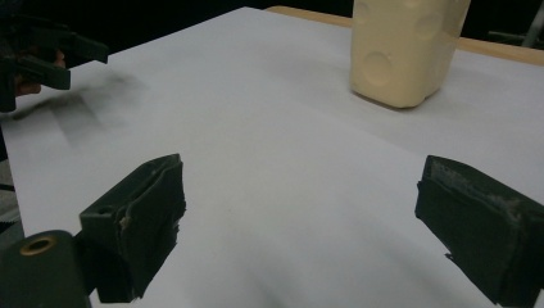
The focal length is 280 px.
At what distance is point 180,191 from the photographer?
87 mm

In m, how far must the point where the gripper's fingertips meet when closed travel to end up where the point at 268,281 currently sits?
0.095

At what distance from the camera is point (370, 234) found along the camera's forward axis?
0.189 meters

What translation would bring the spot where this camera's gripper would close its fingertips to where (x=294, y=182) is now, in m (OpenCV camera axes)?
(0.011, 0.015, 0.119)

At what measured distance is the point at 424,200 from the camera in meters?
0.086

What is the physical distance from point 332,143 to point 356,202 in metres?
0.070

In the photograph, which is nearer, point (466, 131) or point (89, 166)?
point (466, 131)

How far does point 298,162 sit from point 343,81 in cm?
14.8

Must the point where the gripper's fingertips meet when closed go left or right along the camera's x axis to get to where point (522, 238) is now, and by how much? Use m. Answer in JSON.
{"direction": "right", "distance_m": 0.044}

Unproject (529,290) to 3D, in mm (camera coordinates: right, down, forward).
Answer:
(57, 30, 61)

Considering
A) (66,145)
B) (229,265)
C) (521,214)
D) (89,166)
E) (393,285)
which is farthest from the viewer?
(66,145)

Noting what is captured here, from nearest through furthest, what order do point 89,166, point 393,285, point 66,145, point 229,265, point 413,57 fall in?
1. point 393,285
2. point 229,265
3. point 413,57
4. point 89,166
5. point 66,145

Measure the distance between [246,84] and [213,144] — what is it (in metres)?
0.121

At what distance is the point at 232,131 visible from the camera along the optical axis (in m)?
0.293

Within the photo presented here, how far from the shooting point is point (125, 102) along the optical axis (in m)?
0.370

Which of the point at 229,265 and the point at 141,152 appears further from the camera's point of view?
the point at 141,152

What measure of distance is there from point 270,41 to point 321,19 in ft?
0.463

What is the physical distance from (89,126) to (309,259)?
30.8 centimetres

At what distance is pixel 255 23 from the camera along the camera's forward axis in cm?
53.7

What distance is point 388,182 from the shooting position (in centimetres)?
22.0

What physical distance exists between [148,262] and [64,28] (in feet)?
1.345

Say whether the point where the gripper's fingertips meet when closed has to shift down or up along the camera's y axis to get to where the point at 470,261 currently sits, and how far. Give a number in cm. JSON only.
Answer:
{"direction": "down", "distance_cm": 1.9}

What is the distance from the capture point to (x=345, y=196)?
8.44 inches

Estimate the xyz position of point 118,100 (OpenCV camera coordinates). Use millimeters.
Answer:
(-205, -73, 374)

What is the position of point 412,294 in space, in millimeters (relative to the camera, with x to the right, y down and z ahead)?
(81, 80, 159)

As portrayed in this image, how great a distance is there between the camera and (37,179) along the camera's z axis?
0.275m

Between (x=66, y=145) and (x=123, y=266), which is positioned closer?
(x=123, y=266)
